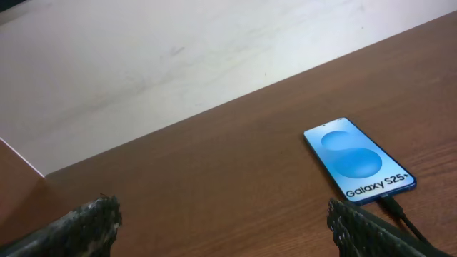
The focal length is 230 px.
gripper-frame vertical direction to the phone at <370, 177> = down
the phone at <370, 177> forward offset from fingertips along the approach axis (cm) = 14.9
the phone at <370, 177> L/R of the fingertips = right
